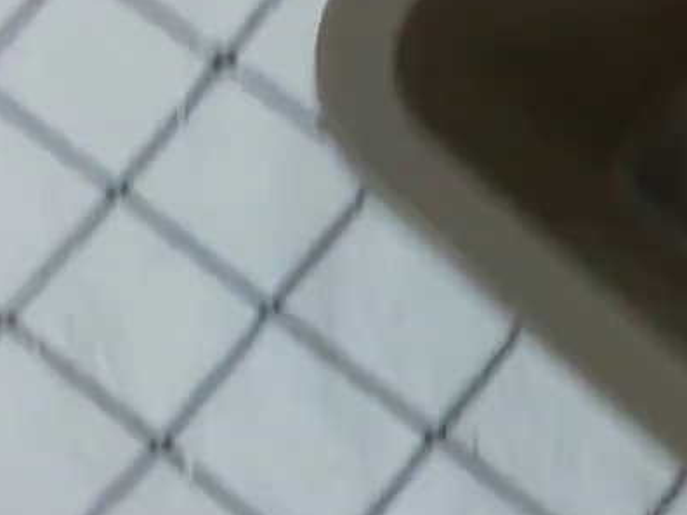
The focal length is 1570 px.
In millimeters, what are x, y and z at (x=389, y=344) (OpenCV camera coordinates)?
(10, 19, 337)

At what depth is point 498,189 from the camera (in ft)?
0.841

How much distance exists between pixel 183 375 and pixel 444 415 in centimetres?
6.0

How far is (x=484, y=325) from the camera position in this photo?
0.331 meters

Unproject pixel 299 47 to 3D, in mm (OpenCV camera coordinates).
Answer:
(-10, -47, 360)

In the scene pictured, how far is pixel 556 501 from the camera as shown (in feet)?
1.045

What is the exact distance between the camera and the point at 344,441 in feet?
1.099

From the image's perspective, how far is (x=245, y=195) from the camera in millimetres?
356

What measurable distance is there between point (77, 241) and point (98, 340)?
0.078ft

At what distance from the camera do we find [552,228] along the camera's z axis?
10.15 inches

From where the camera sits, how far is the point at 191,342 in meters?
0.352

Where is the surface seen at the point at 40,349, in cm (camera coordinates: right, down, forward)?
(-6.7, 2.1, 36.3)

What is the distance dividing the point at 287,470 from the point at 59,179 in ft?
0.289

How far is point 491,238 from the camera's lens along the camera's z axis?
24.5 cm

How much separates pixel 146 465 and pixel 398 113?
0.415ft

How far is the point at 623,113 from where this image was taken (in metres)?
0.327

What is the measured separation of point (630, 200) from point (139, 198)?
0.111 metres
